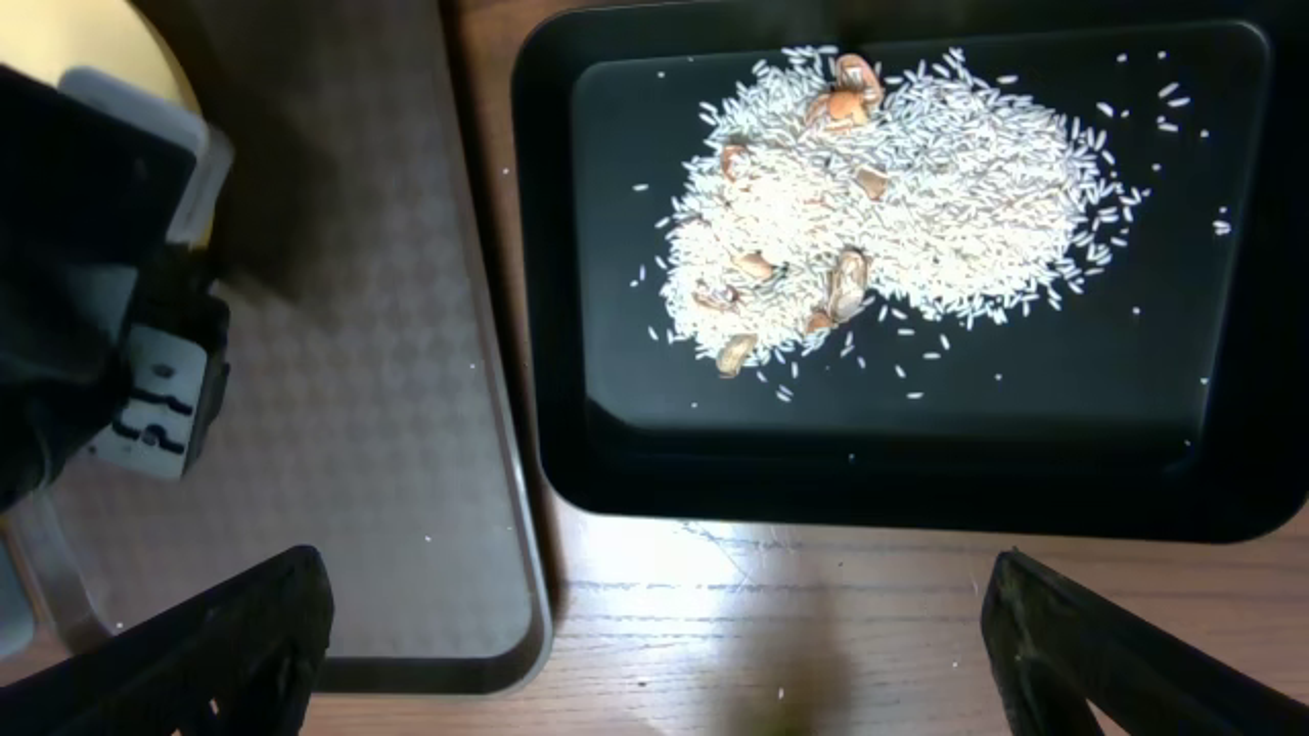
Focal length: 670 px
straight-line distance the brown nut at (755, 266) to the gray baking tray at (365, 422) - 200 mm.
